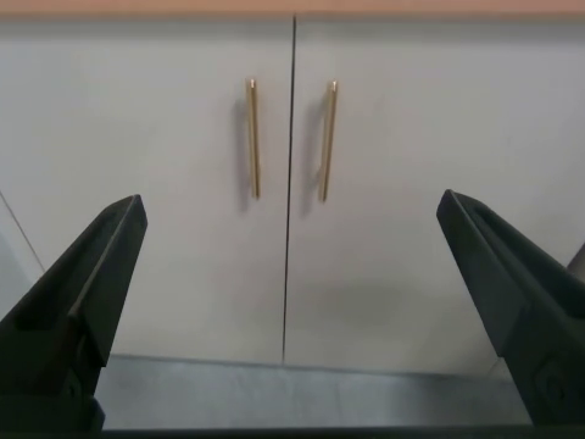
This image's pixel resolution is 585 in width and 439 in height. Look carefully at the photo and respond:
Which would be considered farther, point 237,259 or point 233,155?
point 237,259

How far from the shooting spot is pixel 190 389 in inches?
33.39

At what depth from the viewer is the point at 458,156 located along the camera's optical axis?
0.460 metres

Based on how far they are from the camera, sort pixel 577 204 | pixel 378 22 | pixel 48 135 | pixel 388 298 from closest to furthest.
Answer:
pixel 378 22, pixel 48 135, pixel 577 204, pixel 388 298

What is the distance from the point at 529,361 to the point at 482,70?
1.203 ft

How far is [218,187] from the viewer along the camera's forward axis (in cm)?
48.0

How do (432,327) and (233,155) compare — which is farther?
(432,327)

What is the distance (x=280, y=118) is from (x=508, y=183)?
0.936ft

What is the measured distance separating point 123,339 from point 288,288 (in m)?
0.354

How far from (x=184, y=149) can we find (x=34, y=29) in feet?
0.583

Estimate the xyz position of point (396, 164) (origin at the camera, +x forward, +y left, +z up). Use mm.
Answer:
(465, -118, 64)

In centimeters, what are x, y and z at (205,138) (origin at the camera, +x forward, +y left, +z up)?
(43.4, 9.7, 9.0)

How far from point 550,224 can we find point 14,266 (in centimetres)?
75.7

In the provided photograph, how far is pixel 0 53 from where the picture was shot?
36.5 cm

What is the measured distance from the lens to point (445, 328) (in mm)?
702

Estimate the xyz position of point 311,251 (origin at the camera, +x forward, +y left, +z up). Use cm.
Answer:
(56.1, -2.5, -4.5)

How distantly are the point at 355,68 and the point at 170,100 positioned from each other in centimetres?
18.8

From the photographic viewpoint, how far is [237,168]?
46.2 centimetres

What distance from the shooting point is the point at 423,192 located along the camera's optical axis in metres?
0.494

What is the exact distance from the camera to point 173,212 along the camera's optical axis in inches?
19.94

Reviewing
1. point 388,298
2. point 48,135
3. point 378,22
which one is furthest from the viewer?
point 388,298

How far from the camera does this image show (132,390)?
0.836 meters

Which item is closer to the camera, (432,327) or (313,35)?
(313,35)
